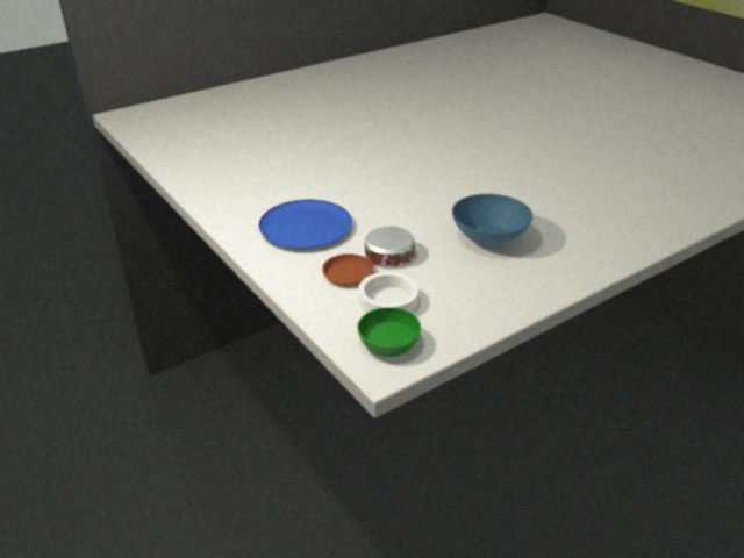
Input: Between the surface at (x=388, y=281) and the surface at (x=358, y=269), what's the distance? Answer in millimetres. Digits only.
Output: 69
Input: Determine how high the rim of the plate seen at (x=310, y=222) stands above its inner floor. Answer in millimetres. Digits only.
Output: 12
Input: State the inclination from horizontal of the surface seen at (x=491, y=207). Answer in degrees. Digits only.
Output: 55
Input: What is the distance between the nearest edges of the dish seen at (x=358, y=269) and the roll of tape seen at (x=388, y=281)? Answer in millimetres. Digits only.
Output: 10
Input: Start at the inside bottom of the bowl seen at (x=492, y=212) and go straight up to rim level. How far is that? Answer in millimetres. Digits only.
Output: 46
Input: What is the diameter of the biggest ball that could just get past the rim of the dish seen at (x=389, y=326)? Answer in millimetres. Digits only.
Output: 87
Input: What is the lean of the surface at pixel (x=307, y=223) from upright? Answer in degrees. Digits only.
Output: 90
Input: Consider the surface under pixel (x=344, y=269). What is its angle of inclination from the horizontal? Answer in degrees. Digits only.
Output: 0
